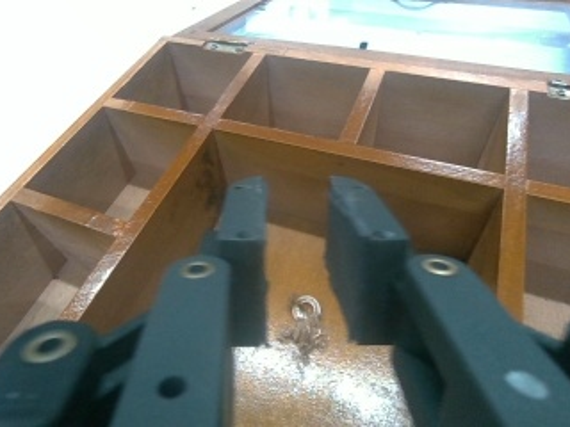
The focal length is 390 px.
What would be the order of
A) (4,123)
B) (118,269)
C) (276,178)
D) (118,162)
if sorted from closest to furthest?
(118,269), (276,178), (118,162), (4,123)

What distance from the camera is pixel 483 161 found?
19.2cm

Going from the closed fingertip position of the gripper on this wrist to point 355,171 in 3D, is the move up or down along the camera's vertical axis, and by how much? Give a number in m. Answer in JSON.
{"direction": "up", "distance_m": 0.026}

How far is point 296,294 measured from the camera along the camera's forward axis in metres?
0.174

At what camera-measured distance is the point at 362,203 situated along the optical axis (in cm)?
9.3

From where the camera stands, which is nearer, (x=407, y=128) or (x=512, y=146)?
(x=512, y=146)

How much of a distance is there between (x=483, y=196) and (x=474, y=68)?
0.079m

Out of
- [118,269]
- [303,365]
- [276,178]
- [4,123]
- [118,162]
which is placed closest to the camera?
[118,269]

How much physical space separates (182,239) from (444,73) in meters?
0.145

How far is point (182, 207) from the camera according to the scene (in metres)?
0.164

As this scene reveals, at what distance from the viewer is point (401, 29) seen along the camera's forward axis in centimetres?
29.7

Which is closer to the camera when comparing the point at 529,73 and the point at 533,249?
the point at 533,249

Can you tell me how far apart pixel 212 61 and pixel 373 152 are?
11.6 cm

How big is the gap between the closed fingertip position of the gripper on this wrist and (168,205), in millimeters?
67

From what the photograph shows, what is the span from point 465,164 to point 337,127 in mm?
71

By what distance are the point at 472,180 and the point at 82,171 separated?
0.174 metres

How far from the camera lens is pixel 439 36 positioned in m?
0.285

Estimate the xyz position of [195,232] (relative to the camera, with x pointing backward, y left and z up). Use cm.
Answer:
(-17.9, 4.2, -0.9)

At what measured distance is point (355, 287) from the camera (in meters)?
0.084

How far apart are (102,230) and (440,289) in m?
0.120

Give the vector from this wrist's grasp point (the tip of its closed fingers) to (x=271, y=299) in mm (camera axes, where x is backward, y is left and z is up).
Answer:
(-61, 10, -30)

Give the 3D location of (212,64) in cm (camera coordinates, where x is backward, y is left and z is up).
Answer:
(-22.0, 4.2, 8.5)

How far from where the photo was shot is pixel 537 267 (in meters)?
0.166

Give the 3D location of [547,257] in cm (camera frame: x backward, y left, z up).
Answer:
(-16.0, -10.6, -1.8)

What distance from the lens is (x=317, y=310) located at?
0.168 metres

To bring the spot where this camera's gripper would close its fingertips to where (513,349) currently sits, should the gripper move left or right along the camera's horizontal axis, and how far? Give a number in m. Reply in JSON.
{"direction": "right", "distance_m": 0.028}

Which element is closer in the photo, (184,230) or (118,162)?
(184,230)
